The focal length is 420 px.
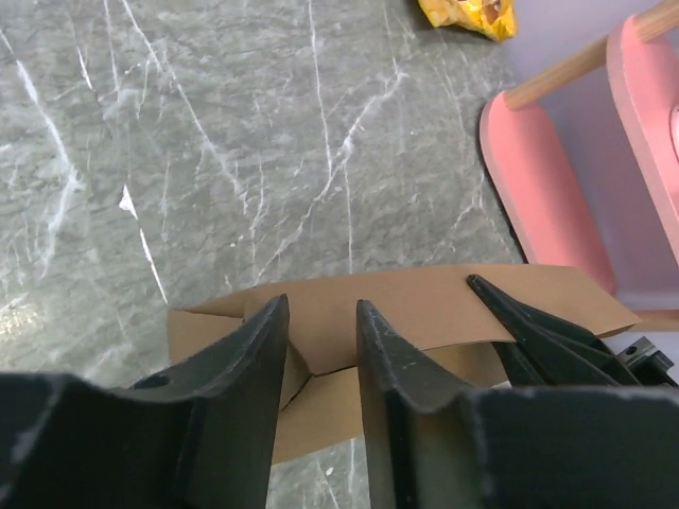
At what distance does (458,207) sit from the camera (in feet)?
1.761

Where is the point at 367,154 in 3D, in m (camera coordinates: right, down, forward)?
(0.033, -0.116, 0.468)

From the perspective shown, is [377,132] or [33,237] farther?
[377,132]

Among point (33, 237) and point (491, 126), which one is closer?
point (33, 237)

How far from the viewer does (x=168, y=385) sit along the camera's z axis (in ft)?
0.235

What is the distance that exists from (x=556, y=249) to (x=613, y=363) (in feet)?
1.410

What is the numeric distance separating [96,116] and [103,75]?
36 mm

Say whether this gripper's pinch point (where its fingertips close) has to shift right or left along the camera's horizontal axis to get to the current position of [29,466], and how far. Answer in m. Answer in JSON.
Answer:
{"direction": "left", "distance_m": 0.017}

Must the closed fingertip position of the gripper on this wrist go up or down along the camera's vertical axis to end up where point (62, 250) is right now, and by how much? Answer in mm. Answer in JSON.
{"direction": "up", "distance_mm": 22}

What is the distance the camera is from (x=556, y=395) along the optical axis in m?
0.033

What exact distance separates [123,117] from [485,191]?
0.445 metres

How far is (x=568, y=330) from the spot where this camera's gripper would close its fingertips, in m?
0.152

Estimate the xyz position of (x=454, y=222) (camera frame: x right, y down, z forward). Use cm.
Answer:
(14.8, -4.5, 52.7)

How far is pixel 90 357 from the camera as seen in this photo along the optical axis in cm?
30.0

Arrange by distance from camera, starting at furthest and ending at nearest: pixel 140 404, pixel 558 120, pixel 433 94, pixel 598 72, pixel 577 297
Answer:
pixel 558 120, pixel 598 72, pixel 433 94, pixel 577 297, pixel 140 404

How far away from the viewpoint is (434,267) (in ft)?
0.769

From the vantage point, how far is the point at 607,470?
30 millimetres

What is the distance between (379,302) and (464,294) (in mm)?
56

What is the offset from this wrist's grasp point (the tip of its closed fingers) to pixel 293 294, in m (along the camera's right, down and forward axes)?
(-0.013, -0.002, 0.027)

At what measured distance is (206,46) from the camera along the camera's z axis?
38.6 centimetres

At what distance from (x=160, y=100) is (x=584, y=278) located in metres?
0.366

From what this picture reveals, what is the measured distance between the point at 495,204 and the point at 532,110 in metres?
0.163

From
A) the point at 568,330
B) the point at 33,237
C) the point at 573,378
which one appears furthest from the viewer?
the point at 33,237

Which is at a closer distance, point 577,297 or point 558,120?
point 577,297

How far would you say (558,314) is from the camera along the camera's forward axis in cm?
24.2

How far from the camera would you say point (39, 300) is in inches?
11.36

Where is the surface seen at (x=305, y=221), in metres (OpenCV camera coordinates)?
(-0.033, -0.036, 0.412)
